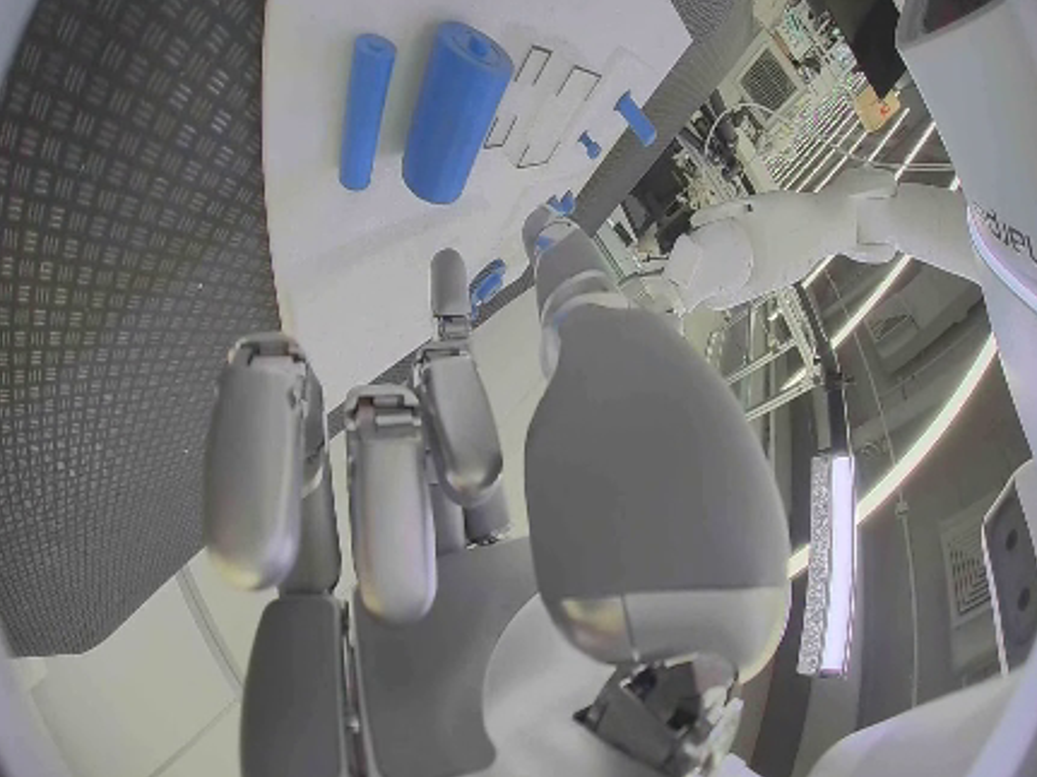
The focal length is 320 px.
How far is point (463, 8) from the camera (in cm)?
10.1
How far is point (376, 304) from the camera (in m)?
0.239
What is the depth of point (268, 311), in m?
0.149
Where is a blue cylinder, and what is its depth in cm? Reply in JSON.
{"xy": [467, 73], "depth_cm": 9.8}
